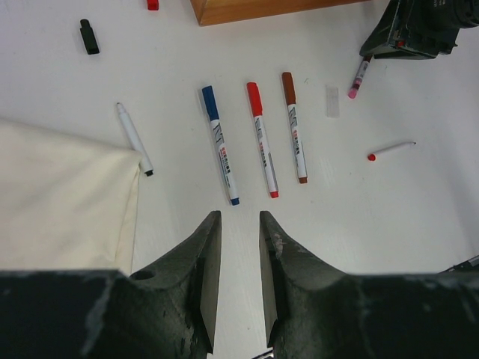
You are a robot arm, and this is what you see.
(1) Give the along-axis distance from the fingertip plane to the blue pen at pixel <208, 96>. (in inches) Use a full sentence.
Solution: The gripper's remaining advance to be level with the blue pen at pixel <208, 96> is 7.9 inches.
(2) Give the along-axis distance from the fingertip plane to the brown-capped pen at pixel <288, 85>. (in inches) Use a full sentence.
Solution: The gripper's remaining advance to be level with the brown-capped pen at pixel <288, 85> is 9.5 inches.
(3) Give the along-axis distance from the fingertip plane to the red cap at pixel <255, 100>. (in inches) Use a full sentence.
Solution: The gripper's remaining advance to be level with the red cap at pixel <255, 100> is 8.4 inches.
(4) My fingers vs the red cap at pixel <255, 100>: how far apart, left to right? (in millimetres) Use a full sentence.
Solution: I need to move sideways to line up with the red cap at pixel <255, 100>, and the move is 18 millimetres to the right.
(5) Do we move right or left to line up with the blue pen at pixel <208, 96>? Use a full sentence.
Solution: Measured against the claw, the blue pen at pixel <208, 96> lies left.
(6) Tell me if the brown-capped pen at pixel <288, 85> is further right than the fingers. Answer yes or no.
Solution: yes
